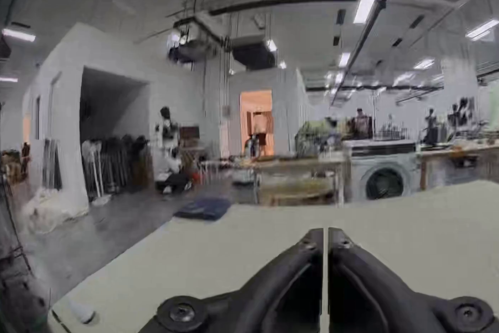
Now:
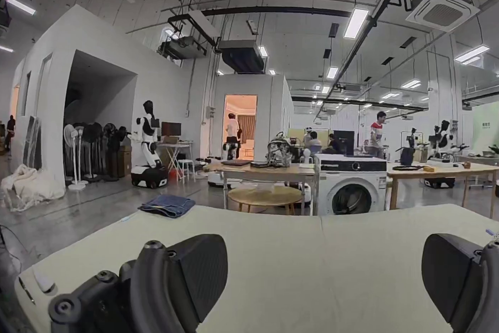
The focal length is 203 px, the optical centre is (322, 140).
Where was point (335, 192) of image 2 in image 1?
[367, 177]
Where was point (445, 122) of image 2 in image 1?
[463, 100]
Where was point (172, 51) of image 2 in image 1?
[181, 56]
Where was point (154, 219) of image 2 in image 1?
[192, 224]
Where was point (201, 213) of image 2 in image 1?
[240, 212]
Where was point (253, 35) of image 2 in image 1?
[260, 30]
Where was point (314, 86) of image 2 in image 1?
[327, 74]
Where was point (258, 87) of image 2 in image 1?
[271, 82]
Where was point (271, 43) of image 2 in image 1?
[280, 36]
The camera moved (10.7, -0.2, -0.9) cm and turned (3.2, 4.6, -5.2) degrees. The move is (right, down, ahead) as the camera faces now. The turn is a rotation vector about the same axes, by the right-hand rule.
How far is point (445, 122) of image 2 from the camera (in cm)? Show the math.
Same point in image 1: (463, 100)
Lens distortion: too large to triangulate
Depth ≈ 416.7 cm
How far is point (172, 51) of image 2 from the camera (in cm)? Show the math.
Same point in image 1: (181, 56)
Lens distortion: too large to triangulate
Depth ≈ 448.4 cm
